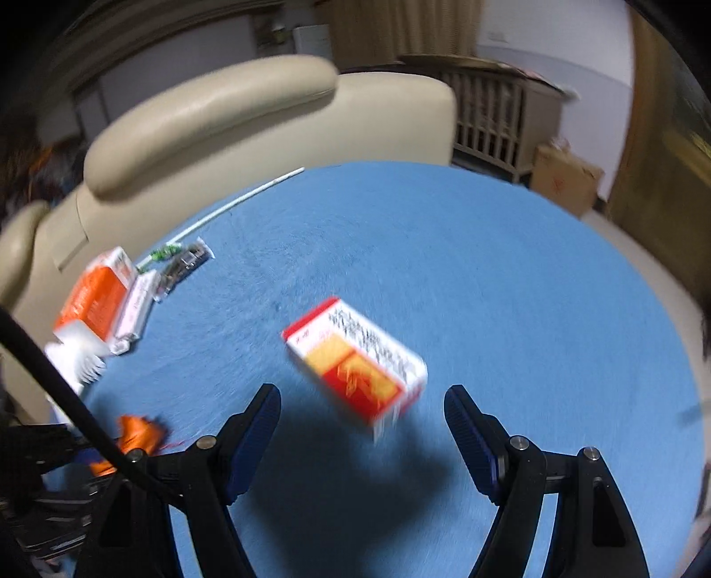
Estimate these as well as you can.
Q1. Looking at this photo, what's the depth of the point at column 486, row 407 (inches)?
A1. About 6.6 in.

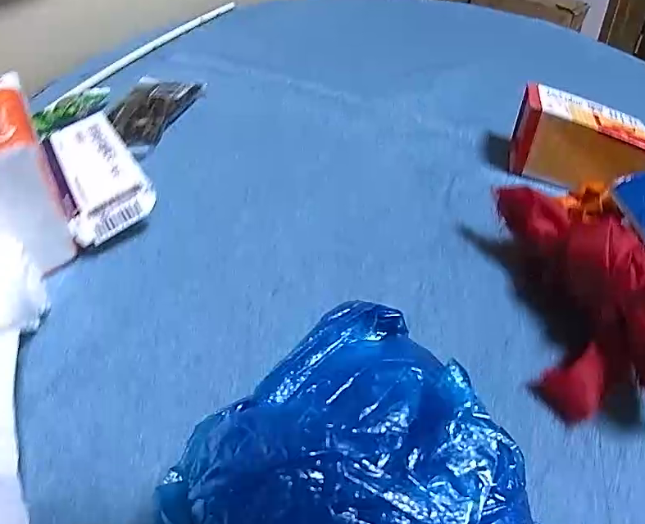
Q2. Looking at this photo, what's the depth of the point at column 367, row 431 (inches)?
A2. About 3.0 in.

